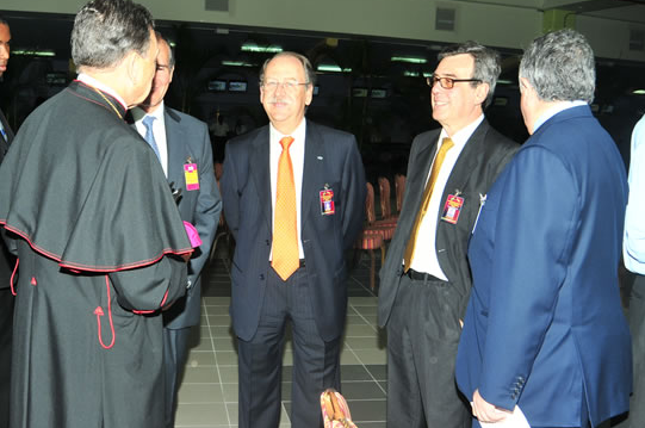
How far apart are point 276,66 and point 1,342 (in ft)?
5.88

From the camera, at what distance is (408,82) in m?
15.1

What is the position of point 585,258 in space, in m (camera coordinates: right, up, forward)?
(0.74, -0.13, 1.98)

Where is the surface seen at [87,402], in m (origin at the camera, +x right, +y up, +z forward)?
(-0.67, -0.53, 1.88)

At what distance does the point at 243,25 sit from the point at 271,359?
1094 centimetres

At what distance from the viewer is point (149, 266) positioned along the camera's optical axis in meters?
1.83

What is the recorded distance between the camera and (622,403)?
2143 millimetres

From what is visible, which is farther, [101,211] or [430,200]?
[430,200]

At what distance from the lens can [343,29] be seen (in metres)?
13.8

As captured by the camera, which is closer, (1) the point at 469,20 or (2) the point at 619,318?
(2) the point at 619,318

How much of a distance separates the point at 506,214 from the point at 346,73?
1288 centimetres

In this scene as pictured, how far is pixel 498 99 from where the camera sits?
18.9 meters

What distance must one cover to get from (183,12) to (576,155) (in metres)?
11.7

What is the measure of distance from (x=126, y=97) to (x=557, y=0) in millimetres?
14509

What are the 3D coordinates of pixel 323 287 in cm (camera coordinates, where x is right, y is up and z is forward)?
(0, -33, 301)

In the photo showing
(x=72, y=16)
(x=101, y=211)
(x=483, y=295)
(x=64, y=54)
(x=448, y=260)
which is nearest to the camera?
(x=101, y=211)

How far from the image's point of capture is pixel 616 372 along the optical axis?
2097mm

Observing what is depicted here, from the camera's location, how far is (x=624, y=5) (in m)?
14.8

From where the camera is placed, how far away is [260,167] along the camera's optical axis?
3073 mm

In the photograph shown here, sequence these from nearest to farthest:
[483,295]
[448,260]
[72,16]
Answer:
[483,295] < [448,260] < [72,16]

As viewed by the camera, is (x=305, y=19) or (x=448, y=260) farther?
(x=305, y=19)

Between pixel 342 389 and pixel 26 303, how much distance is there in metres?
2.87

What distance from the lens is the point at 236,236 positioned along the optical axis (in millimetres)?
3137
